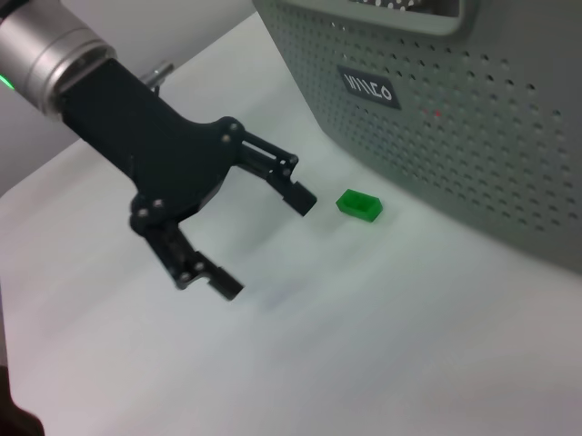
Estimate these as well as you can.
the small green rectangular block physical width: 0.018 m
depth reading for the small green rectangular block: 0.391 m
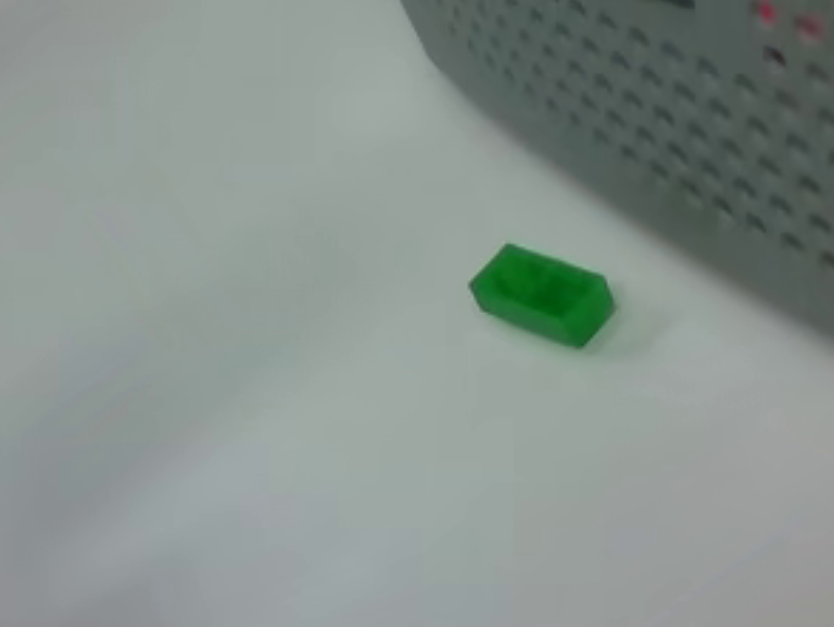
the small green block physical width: 0.019 m
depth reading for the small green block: 0.395 m
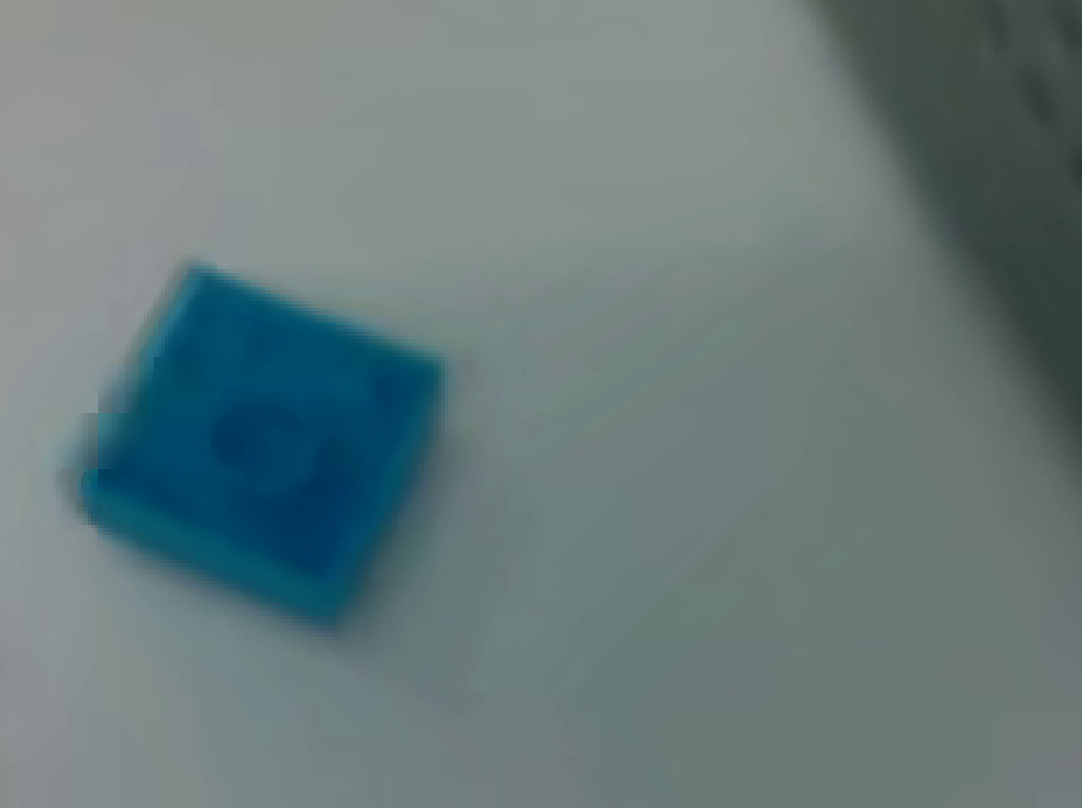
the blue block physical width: 0.033 m
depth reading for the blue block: 0.228 m
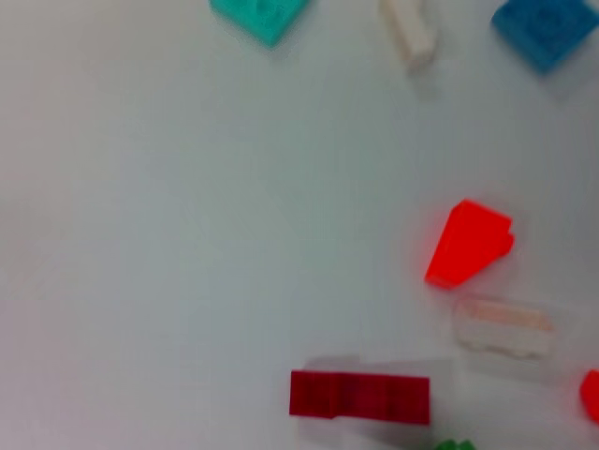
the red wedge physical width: 0.020 m
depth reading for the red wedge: 0.202 m
